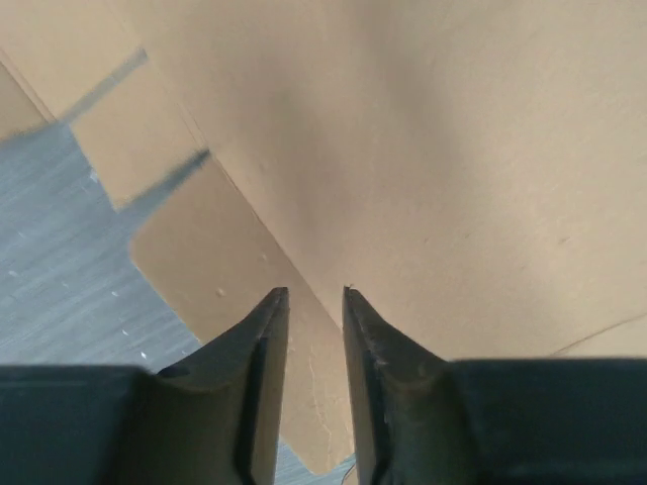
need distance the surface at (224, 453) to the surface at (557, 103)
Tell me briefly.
Around 194 mm.

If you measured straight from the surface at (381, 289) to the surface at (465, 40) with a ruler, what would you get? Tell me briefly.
approx 122 mm

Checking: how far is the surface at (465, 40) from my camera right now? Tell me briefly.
I'd estimate 174 mm.

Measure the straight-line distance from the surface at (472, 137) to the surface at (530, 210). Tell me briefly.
My estimate is 46 mm.

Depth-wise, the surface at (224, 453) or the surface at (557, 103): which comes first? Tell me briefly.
The surface at (224, 453), I think.

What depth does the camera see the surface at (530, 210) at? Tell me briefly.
Roughly 191 mm from the viewpoint.

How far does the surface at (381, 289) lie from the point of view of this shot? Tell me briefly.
Looks like 206 mm.

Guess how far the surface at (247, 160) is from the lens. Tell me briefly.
Roughly 200 mm from the viewpoint.

